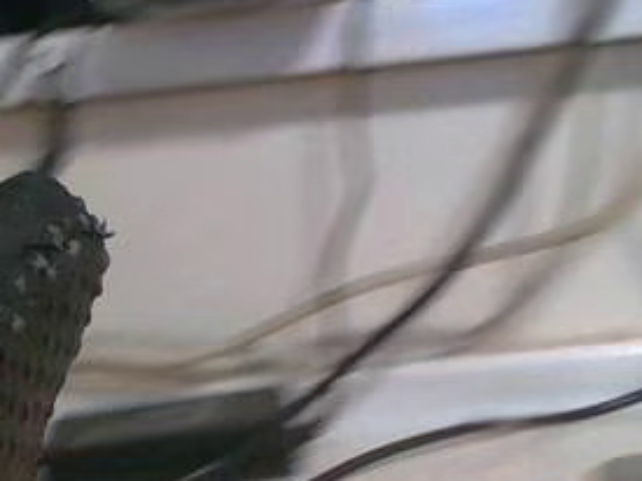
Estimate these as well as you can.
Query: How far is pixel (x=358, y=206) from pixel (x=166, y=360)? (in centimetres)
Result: 13.5cm
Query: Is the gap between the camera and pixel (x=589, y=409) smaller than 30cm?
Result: No
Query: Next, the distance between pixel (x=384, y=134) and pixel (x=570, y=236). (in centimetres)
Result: 11.6cm
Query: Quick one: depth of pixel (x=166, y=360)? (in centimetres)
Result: 52.7cm
